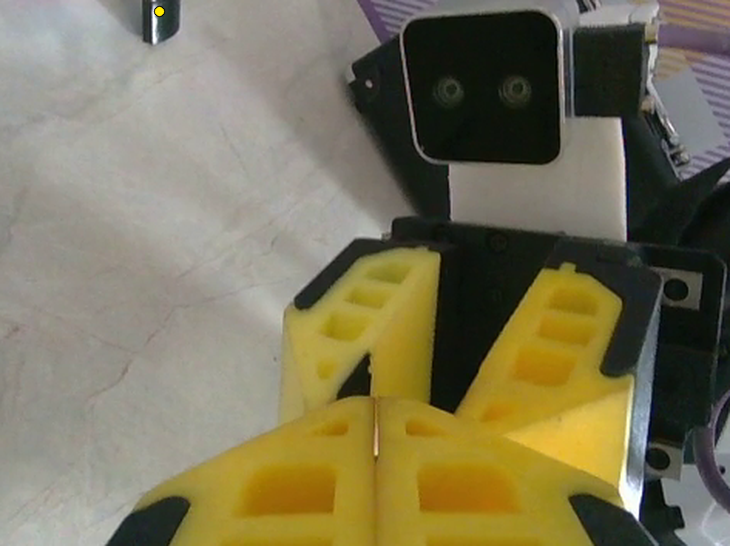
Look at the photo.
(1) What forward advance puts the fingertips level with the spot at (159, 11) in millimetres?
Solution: 324
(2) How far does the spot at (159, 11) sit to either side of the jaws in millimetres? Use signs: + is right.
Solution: -132
